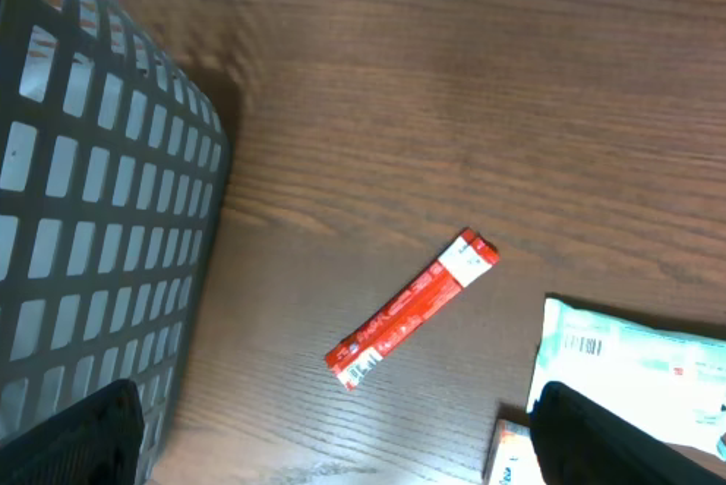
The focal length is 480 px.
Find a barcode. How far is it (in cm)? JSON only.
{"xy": [581, 343], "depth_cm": 33.5}
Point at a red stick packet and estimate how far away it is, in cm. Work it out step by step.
Location: (467, 260)
Edges: (337, 375), (485, 242)
Size in pixels = √((485 - 337)² + (375 - 242)²) = 199 px
Real size ≈ 15.8 cm
Depth = focal length × real size / size in pixels = 480 × 15.8 / 199 = 38.1 cm
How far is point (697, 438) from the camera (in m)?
0.31
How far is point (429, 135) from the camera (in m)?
0.38
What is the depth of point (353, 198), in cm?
39.4
